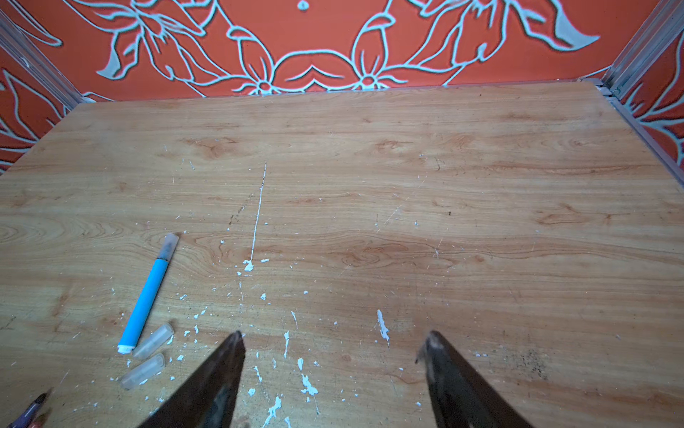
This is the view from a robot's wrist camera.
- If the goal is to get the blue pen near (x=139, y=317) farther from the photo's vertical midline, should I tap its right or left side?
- Right.
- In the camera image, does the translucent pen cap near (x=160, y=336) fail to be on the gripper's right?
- Yes.
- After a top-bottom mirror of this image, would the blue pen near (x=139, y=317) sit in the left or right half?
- Left.
